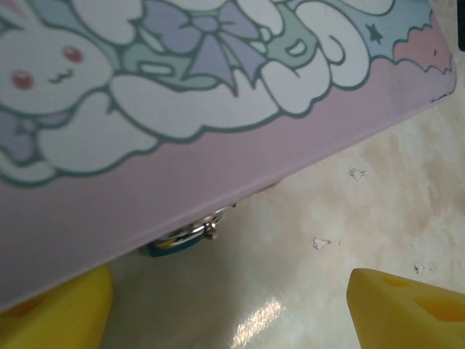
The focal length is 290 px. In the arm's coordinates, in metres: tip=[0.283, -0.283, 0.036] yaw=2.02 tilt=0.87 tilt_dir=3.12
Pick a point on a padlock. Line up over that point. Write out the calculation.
Padlock: pixel (179, 239)
Going straight down, the gripper lands at: (202, 278)
Offset right in the picture ≈ -0.012 m
Offset up in the picture ≈ 0.015 m
Picture right, in the arm's axes = (cos(yaw), sin(yaw)) = (cos(2.02), sin(2.02)) = (-0.434, 0.901)
Picture up, in the arm's axes = (-sin(yaw), cos(yaw)) = (-0.901, -0.434)
Move = offset right * picture right + offset up * picture up = -0.012 * (-0.434, 0.901) + 0.015 * (-0.901, -0.434) = (-0.008, -0.017) m
Target = tip + move = (0.283, -0.283) + (-0.008, -0.017) = (0.275, -0.300) m
Distance to move = sqrt((-0.008)^2 + (-0.017)^2) = 0.019 m
Lined up before the move (within 0.02 m)? 0.019 < 0.02, so yes
